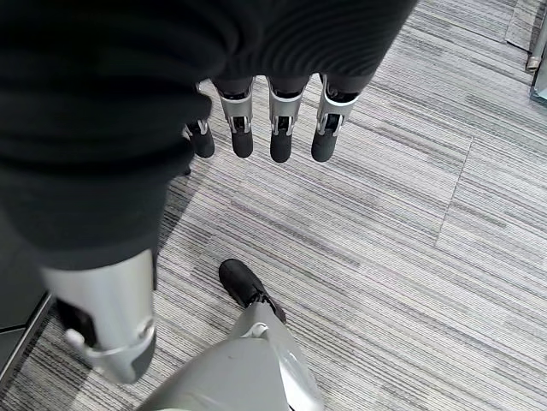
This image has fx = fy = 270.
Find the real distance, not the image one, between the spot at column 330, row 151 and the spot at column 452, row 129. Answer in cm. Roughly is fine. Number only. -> 66
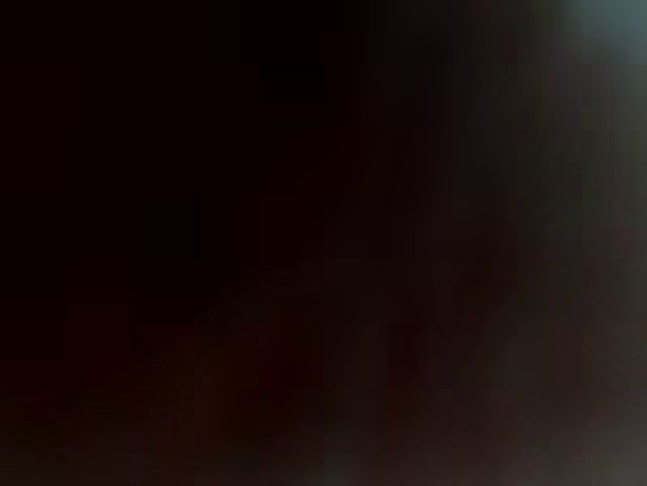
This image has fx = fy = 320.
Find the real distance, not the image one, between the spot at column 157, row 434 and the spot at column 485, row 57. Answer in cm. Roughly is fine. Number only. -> 15
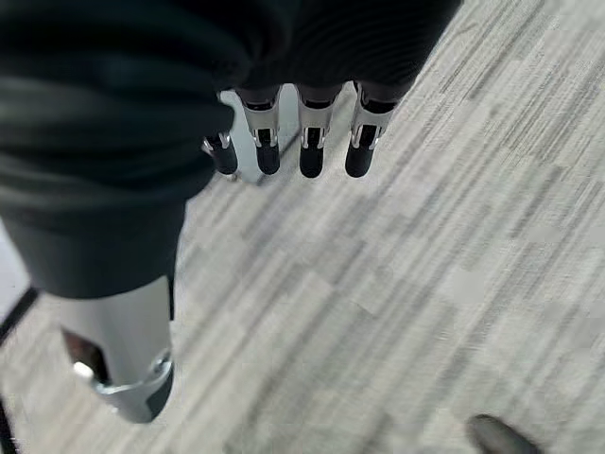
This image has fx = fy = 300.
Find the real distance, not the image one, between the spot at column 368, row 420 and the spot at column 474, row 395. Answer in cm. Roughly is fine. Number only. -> 18
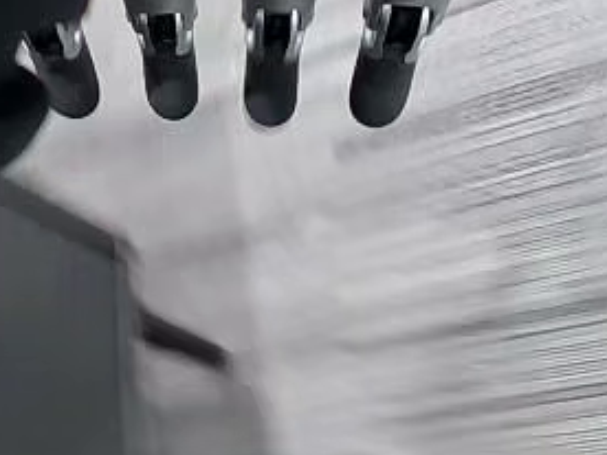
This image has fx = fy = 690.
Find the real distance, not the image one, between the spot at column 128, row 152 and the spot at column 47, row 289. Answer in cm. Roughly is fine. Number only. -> 48
